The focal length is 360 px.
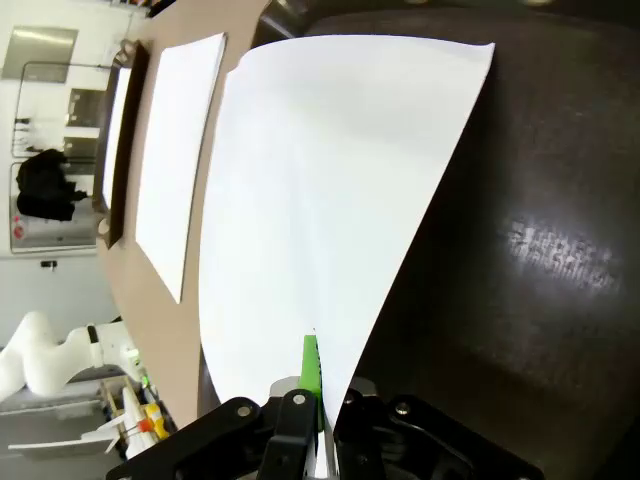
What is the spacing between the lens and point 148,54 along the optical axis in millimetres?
511

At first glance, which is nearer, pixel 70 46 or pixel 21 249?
pixel 70 46

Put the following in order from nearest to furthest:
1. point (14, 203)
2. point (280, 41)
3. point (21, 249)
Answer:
point (280, 41), point (14, 203), point (21, 249)

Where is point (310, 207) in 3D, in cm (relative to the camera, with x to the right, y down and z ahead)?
(-0.5, -2.0, 17.5)

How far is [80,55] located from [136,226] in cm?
358.3

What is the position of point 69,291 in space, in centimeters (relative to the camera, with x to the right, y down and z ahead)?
(-307.4, 54.0, 366.1)

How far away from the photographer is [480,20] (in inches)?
4.93

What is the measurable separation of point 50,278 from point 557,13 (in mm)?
4734

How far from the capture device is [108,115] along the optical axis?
70.3cm

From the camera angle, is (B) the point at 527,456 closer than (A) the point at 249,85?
Yes

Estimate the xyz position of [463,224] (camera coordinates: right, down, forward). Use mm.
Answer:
(60, -10, 143)

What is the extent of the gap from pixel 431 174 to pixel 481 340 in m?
0.071

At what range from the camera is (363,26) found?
174 mm

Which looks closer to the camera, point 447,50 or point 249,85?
point 447,50

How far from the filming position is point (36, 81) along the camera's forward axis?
2478mm

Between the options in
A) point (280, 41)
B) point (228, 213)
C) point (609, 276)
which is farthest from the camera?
point (228, 213)

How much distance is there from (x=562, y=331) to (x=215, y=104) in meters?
0.322

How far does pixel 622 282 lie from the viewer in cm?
9.4

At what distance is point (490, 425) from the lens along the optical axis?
0.132 m

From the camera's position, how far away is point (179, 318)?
0.398 metres

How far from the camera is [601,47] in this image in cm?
8.9

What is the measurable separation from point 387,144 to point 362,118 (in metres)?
0.019

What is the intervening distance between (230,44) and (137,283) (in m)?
0.412
